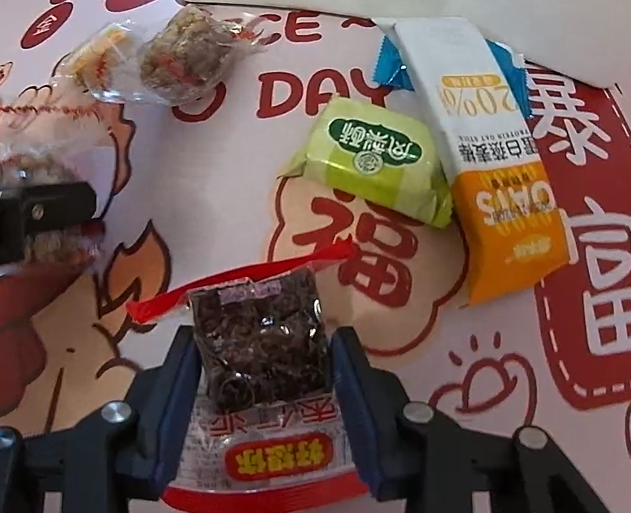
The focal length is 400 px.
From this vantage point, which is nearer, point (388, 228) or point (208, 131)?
point (388, 228)

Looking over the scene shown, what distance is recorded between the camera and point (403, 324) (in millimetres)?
144

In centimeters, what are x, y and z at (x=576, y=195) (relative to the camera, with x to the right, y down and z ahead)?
(12.4, -2.6, 15.7)

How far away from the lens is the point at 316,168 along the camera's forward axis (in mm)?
156

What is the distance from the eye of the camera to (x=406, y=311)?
0.146 m

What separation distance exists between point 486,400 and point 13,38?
44.3 cm

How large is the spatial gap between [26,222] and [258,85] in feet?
0.431

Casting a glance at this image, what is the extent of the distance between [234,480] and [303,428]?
2.6cm

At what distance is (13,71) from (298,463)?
33.8 centimetres

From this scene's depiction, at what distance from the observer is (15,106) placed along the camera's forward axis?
0.682 feet

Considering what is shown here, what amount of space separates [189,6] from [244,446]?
0.213 m

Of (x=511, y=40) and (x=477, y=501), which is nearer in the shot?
(x=477, y=501)

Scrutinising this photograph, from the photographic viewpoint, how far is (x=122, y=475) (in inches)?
2.38

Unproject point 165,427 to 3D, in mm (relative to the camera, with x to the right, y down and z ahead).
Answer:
(-30, 36, 73)

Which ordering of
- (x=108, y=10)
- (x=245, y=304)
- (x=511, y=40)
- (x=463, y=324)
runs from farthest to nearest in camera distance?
(x=108, y=10), (x=511, y=40), (x=463, y=324), (x=245, y=304)

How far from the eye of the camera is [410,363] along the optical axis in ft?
0.455

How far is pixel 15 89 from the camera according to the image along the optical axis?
0.216 metres

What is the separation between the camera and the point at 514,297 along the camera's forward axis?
0.473 feet

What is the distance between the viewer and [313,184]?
167 mm

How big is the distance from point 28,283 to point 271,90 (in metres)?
0.158

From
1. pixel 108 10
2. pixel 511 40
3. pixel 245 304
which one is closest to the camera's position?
pixel 245 304

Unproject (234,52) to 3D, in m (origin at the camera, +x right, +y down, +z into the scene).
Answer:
(-0.043, -0.115, 0.201)

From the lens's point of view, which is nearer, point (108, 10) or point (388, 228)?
point (388, 228)
